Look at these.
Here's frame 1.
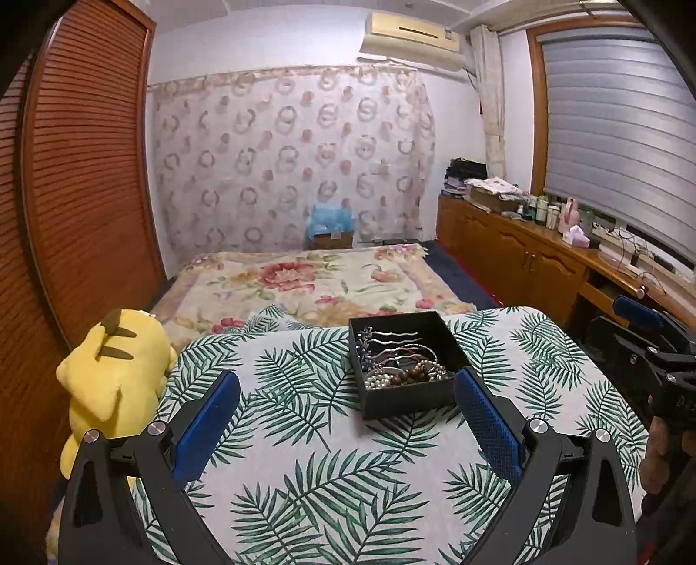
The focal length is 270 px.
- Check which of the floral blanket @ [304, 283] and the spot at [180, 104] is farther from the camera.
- the spot at [180, 104]
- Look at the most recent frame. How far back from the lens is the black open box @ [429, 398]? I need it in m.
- 0.27m
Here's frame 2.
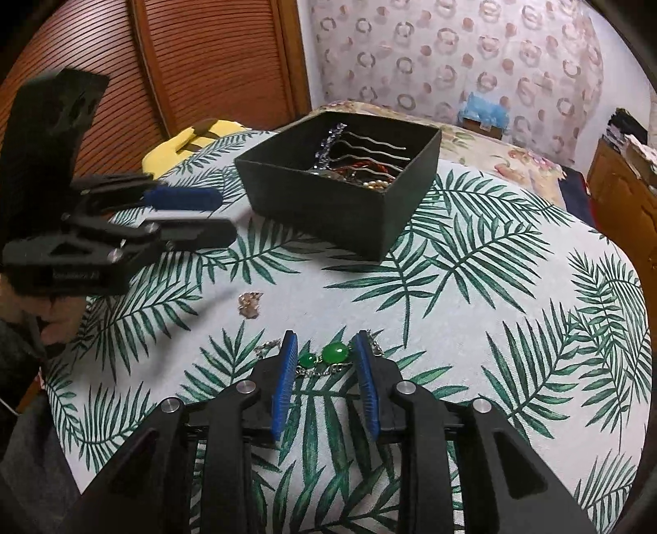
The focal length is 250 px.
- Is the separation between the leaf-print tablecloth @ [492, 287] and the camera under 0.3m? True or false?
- true
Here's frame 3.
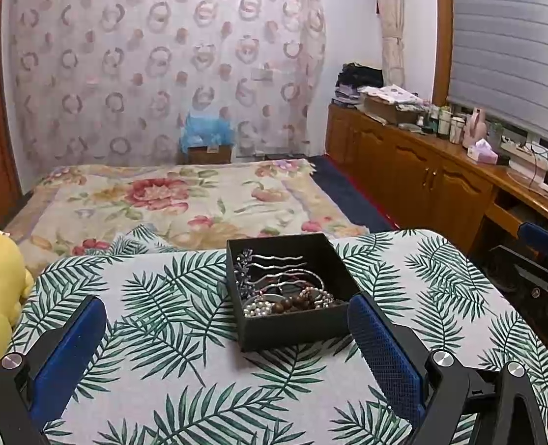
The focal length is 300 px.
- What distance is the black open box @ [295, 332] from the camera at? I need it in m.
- 0.29m
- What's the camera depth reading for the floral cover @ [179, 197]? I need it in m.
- 1.17m
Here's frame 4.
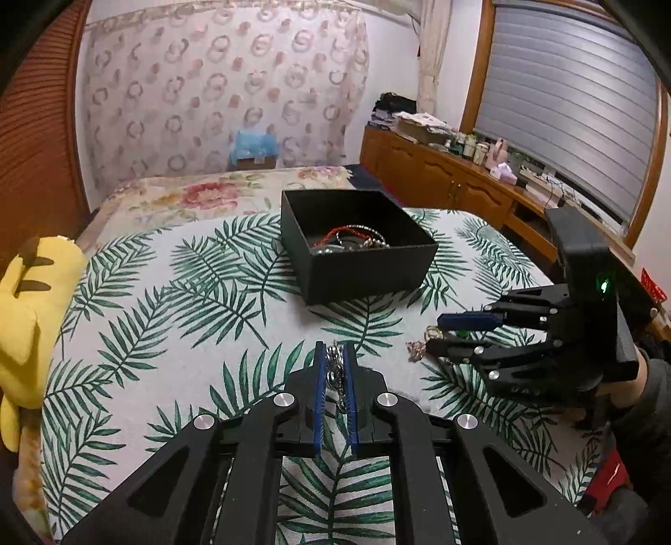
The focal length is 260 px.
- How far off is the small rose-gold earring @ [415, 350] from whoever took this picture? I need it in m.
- 0.20m
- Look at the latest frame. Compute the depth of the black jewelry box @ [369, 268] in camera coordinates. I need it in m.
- 0.22m
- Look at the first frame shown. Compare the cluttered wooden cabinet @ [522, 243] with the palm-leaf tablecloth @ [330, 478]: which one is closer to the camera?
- the palm-leaf tablecloth
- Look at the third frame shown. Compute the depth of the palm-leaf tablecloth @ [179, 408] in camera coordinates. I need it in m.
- 0.22m
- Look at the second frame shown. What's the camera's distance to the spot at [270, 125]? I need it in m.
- 1.08m
